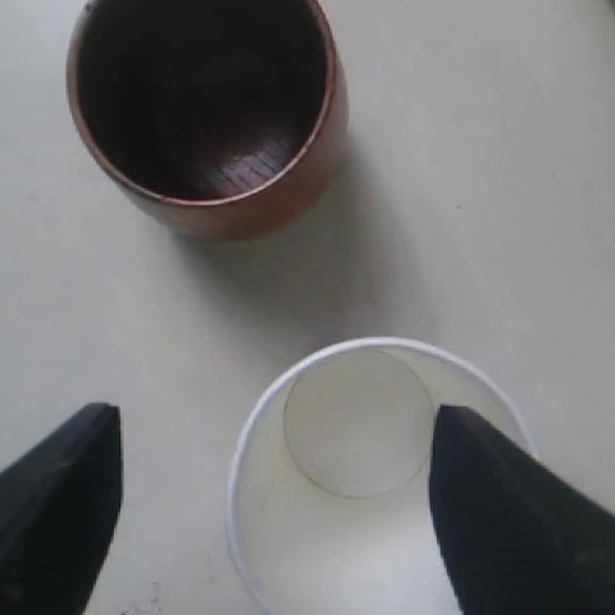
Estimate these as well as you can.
What side-to-side motion aligns the claw with the white paper cup at <374, 513> (inches)? Answer in a sentence.
Answer: I need to move sideways to line up with the white paper cup at <374, 513>, and the move is 1.3 inches to the right.
How far ahead, along the approach direction, is the dark brown wooden cup at <203, 115> from the gripper fingers (inches)? Answer in a sentence.
Answer: Along where the gripper points, the separation between its tips and the dark brown wooden cup at <203, 115> is 4.7 inches.
how far left-right is the dark brown wooden cup at <203, 115> relative to the hand
Answer in inches. Answer in a sentence.
Answer: Measured left/right from the fingertips, the dark brown wooden cup at <203, 115> sits 1.0 inches to the left.
